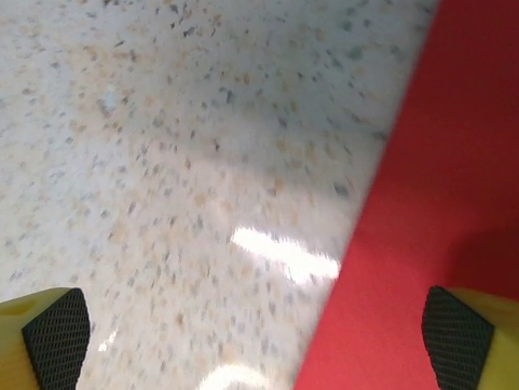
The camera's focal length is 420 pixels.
Question: Give the distance from the end effector fingertips to the red paper at column 464, row 137. (in cm)
Answer: 6.1 centimeters.

